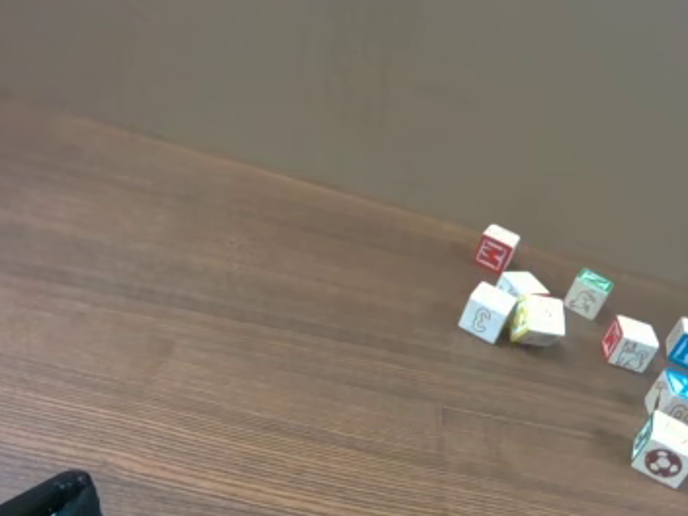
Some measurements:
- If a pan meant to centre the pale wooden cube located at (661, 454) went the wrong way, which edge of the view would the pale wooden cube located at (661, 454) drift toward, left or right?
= right
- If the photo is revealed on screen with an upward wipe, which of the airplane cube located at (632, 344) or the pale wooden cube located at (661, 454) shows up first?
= the pale wooden cube
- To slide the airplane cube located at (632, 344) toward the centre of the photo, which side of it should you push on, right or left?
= right
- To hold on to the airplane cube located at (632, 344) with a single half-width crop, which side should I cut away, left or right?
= left
